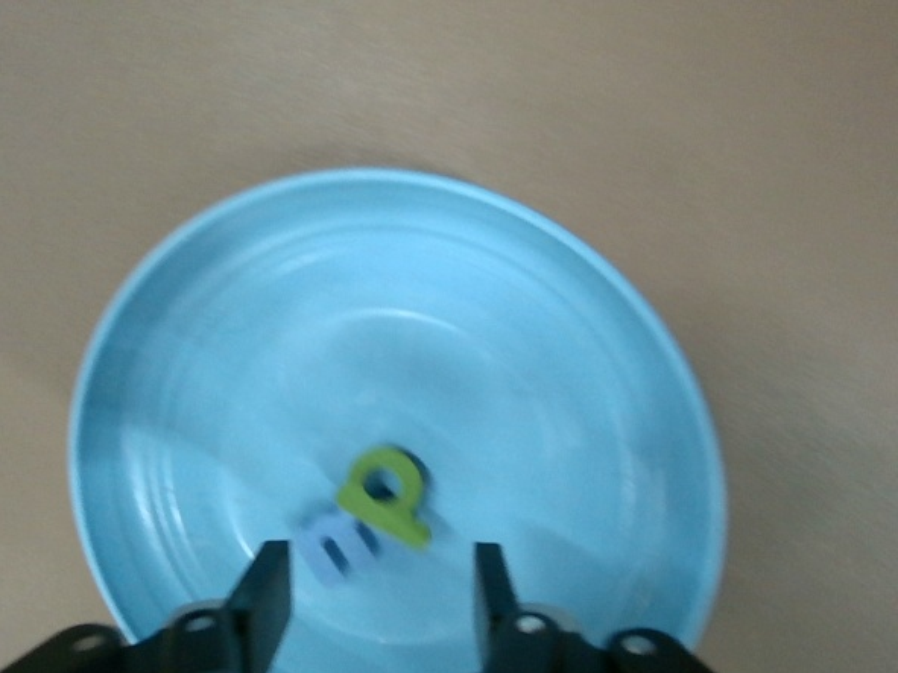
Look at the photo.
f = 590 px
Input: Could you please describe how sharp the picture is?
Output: The picture is rather blurry, with soft edges and little fine detail.
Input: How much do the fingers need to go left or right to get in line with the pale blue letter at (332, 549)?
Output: Left 1.9 centimeters.
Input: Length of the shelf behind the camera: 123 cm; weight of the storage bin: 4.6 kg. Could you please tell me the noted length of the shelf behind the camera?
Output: 123 cm
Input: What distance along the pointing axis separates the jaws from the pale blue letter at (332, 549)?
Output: 4.0 centimeters.
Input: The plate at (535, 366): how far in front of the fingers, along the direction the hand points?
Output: 1.7 centimeters.
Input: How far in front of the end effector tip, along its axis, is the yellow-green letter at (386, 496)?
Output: 3.2 centimeters.
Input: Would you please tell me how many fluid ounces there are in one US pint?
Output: There are 16 US fluid ounces in one US pint.
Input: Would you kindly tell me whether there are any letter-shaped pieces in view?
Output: Yes, there are.
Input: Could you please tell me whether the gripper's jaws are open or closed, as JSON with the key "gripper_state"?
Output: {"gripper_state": "open"}
